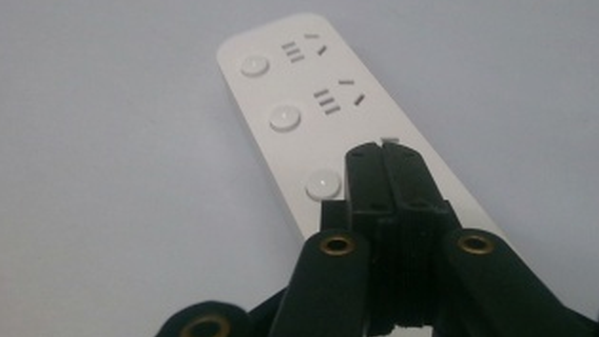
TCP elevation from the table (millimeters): 86
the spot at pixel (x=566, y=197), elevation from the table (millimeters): 0
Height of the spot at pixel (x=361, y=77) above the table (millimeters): 32
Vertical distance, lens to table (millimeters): 181
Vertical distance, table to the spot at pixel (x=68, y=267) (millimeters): 0
